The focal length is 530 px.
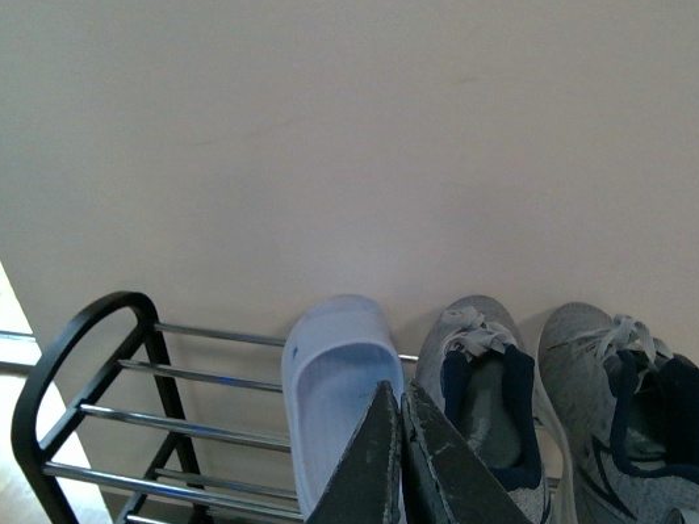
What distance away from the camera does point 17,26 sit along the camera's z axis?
45.8 cm

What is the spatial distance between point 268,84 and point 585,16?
0.824 ft

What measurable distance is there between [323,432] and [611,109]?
1.118 ft

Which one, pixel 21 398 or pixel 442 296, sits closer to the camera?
pixel 21 398

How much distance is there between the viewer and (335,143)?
46.1 cm

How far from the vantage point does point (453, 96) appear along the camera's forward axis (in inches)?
16.75

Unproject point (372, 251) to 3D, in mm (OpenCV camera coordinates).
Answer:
(22, -10, 505)

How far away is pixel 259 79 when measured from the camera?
0.445 metres

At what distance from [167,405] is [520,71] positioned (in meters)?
0.514

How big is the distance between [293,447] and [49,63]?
39.6 centimetres

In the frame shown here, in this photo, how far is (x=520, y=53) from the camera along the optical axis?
1.321 feet

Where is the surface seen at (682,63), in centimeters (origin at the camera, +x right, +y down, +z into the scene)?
(24.8, -14.8, 38.7)

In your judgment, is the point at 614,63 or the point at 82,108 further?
the point at 82,108

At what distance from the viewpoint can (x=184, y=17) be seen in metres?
0.431

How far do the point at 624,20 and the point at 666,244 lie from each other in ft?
0.634

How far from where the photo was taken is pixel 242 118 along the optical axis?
46.4 cm

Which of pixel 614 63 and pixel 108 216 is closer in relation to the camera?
pixel 614 63

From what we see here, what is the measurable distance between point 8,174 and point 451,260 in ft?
1.490

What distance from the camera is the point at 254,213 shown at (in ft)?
1.666

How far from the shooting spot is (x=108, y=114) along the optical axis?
484 mm

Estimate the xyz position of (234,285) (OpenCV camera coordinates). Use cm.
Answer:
(-12.1, 2.5, 55.4)
